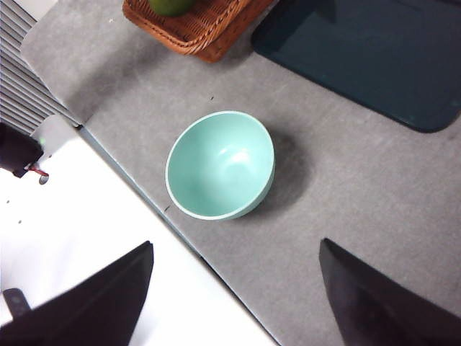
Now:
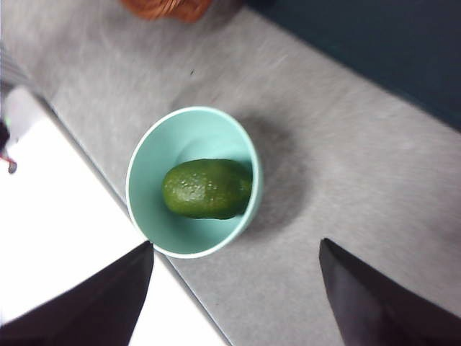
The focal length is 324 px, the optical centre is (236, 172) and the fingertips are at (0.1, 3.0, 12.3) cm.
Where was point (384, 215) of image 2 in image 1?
[363, 190]
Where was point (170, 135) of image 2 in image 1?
[200, 136]
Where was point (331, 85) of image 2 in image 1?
[321, 103]
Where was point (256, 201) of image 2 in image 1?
[269, 180]
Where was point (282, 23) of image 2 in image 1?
[282, 64]
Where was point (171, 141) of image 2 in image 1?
[200, 142]
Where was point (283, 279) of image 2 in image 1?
[289, 245]
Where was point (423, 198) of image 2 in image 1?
[391, 175]
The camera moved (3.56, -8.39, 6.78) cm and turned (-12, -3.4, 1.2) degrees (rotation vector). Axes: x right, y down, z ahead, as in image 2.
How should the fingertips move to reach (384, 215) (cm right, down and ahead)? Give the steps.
Match in image 1: (363, 190)
Lens distortion: small
Without the rotation = (363, 190) rotated by (12, 3.4, -1.2) degrees = (387, 118)
Shift in y = 118 - 215 = -97 px
Pixels from centre = 118 - 172 = -54 px
Depth = (focal length * move down - pixels from centre * move ahead) / shift = (324 * (-8.39) - (-54) * 6.78) / (-97) = (-2718.36 - (-366.12)) / (-97) = -2352.24 / (-97) = 24.2 cm
Right of the camera = (x - centre x) * depth / focal length = (384 - 236) * 24.2 / 324 = 11.1 cm
Down from the camera = (y - centre y) * depth / focal length = (215 - 172) * 24.2 / 324 = 3.2 cm
Offset = (right, down, depth) - fingertips = (11.1, 3.2, 24.2) - (0.1, 3.0, 12.3) = (11.0, 0.2, 11.9) cm
Between the fingers? no
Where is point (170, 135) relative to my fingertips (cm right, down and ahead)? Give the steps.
Match in image 1: (200, 136)
Lens distortion: small
Without the rotation = (200, 136) rotated by (12, 3.4, -1.2) degrees = (217, 66)
Shift in y = 66 - 135 = -69 px
Pixels from centre = 66 - 172 = -106 px
Depth = (focal length * move down - pixels from centre * move ahead) / shift = (324 * (-8.39) - (-106) * 6.78) / (-69) = (-2718.36 - (-718.68)) / (-69) = -1999.68 / (-69) = 29.0 cm
Right of the camera = (x - centre x) * depth / focal length = (170 - 236) * 29.0 / 324 = -5.9 cm
Down from the camera = (y - centre y) * depth / focal length = (135 - 172) * 29.0 / 324 = -3.3 cm
Offset = (right, down, depth) - fingertips = (-5.9, -3.3, 29.0) - (0.1, 3.0, 12.3) = (-6.0, -6.3, 16.7) cm
Between the fingers? no
